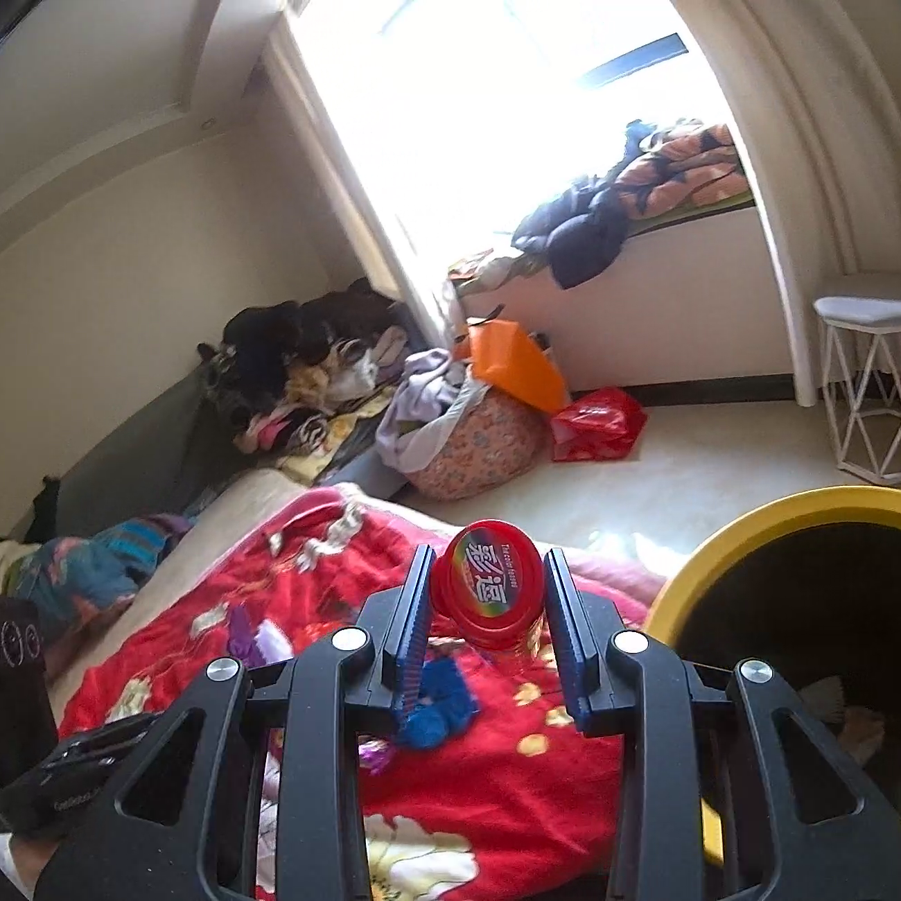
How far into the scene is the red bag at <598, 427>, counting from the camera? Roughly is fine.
The camera is 144 centimeters from the red bag at <598, 427>.
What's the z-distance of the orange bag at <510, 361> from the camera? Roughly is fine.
Looks like 150 centimeters.
